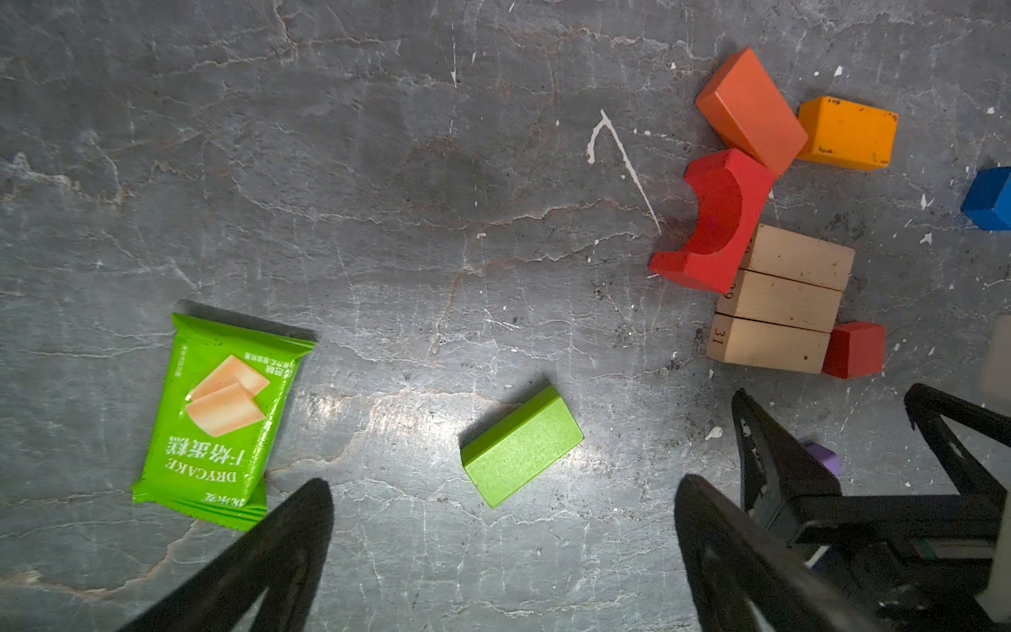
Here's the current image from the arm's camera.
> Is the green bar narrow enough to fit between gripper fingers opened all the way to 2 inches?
Yes
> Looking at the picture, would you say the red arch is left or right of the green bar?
Right
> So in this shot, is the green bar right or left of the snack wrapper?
Right
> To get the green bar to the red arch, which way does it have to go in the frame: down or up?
Up
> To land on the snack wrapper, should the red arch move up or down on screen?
Down
